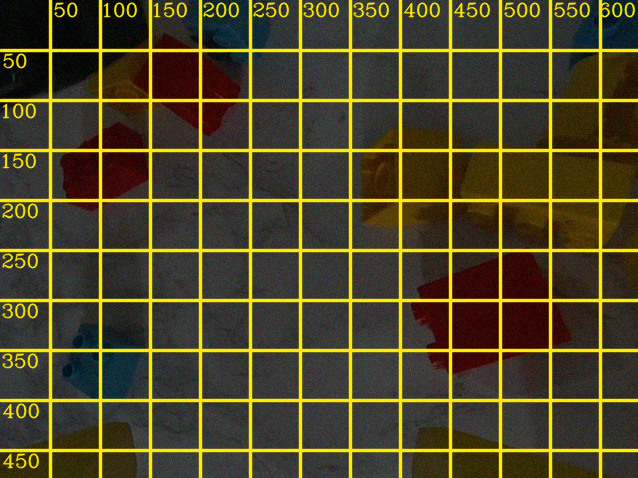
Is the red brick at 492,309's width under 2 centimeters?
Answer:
no
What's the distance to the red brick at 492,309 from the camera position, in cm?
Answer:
15.7 centimeters
